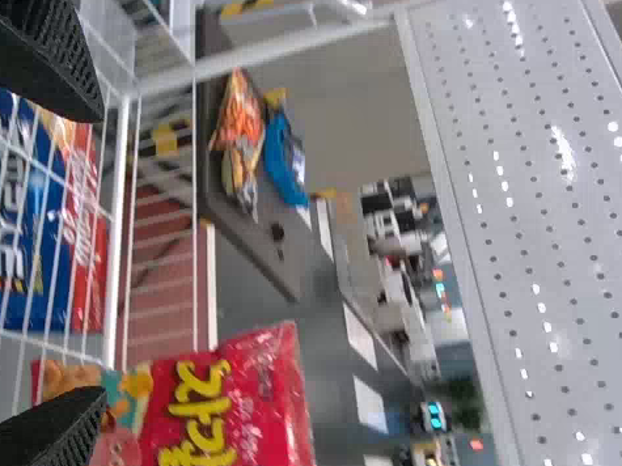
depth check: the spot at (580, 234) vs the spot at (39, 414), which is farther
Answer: The spot at (580, 234) lies farther out.
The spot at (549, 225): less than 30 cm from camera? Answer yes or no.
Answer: No
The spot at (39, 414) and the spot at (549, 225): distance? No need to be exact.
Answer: approx 40 cm
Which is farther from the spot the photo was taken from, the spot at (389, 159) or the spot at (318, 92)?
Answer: The spot at (389, 159) is farther.
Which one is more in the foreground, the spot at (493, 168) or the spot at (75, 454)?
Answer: The spot at (75, 454), I think.
